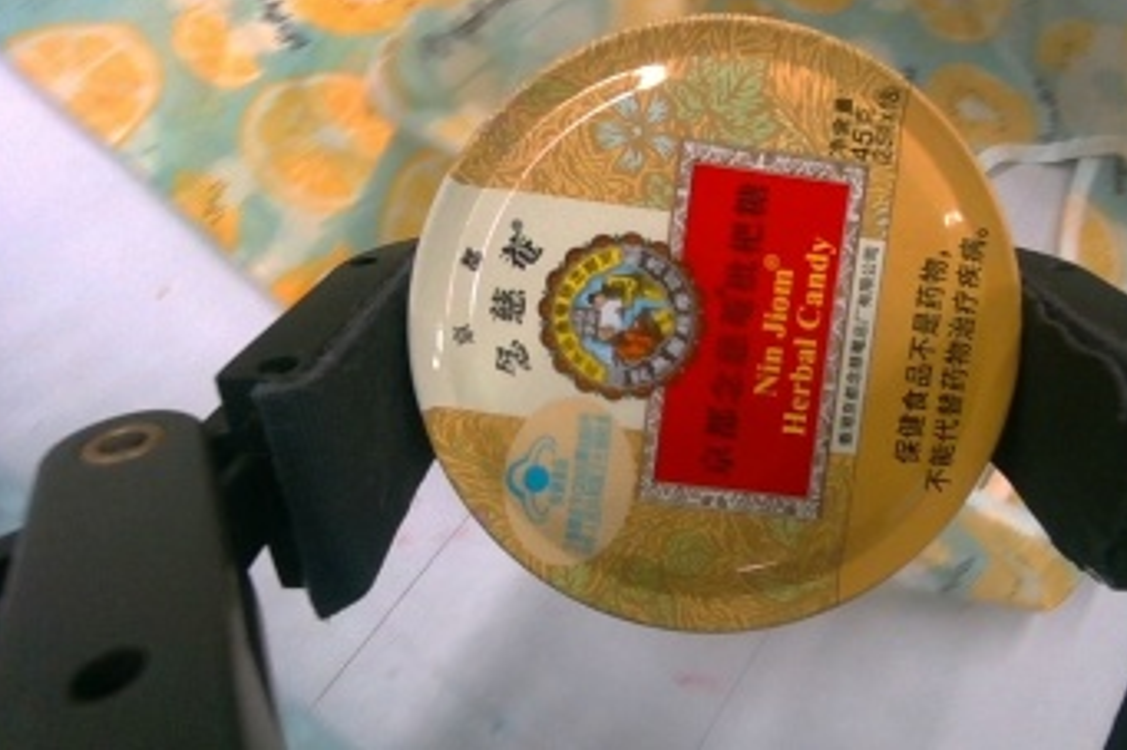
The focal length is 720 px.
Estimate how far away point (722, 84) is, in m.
0.08
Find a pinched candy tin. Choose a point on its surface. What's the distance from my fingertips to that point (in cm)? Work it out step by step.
Where the fingertips would meet: pixel (686, 322), depth: about 10.8 cm
Pinched candy tin: pixel (715, 289), depth: about 7.6 cm
Forward = object depth - fingertip depth = 7.6 - 10.8 = -3.2 cm
Right of the fingertips: about 0.2 cm
Down from the fingertips: about -0.2 cm
Distance = sqrt(forward^2 + right^2 + down^2) = sqrt((-3.2)^2 + 0.2^2 + (-0.2)^2) = 3.2 cm
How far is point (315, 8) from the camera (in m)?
0.25
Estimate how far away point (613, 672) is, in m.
0.20
